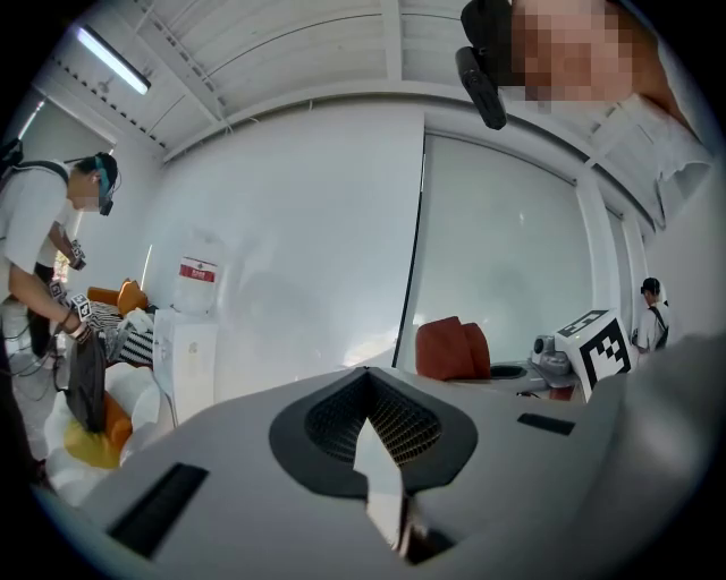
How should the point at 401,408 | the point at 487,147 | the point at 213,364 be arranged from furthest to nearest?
the point at 487,147 > the point at 213,364 > the point at 401,408

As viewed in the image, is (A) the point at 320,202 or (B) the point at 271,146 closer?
(A) the point at 320,202

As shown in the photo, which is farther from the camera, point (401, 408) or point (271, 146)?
point (271, 146)

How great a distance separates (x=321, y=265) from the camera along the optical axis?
83.6 centimetres

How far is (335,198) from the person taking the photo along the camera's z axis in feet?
2.93

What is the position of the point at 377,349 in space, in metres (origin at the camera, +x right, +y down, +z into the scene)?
(0.063, 0.283, 0.734)

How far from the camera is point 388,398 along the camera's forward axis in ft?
0.25

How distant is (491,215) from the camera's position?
0.92 m

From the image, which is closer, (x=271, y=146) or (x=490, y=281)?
(x=490, y=281)

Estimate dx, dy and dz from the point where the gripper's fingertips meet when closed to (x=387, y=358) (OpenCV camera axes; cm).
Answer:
(10.0, 26.9, 61.1)

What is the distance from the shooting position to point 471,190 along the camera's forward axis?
96.4cm

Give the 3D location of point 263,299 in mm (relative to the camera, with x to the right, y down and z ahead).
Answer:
(-538, 74, 852)

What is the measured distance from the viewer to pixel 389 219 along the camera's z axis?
2.716 feet

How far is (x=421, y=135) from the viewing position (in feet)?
2.97

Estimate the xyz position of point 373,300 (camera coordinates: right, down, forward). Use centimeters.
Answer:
(4.9, 6.7, 77.2)

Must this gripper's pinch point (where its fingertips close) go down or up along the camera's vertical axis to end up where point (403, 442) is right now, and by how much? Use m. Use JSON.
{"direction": "down", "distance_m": 0.021}

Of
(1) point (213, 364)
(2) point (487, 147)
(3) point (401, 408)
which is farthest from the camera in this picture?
(2) point (487, 147)

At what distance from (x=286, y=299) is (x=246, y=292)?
0.28 metres

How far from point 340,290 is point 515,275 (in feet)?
3.42

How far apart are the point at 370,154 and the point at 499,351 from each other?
1415 millimetres

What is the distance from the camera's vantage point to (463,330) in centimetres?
16.2

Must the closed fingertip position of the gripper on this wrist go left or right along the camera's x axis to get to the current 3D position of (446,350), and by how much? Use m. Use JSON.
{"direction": "right", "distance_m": 0.077}

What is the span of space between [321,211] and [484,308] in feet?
3.49

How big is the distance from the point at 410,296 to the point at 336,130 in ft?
4.28

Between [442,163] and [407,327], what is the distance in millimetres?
1177

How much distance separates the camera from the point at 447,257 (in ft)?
3.00

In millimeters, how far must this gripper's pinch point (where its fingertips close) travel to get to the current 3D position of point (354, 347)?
679
